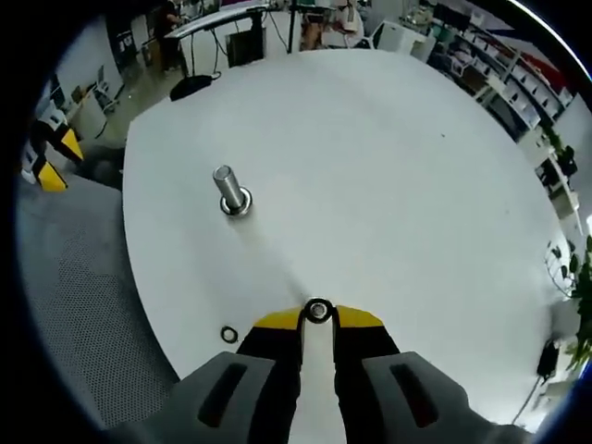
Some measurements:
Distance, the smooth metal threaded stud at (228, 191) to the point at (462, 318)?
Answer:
32.8 centimetres
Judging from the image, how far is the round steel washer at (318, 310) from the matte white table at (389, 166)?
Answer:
22.6 centimetres
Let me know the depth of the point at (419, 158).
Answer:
27.6 centimetres
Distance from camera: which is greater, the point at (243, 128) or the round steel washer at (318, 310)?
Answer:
The point at (243, 128)
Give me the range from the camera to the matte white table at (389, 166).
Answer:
26.1 centimetres
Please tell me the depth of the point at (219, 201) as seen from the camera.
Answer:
22.2 centimetres
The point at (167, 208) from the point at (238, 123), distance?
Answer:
17.5 centimetres
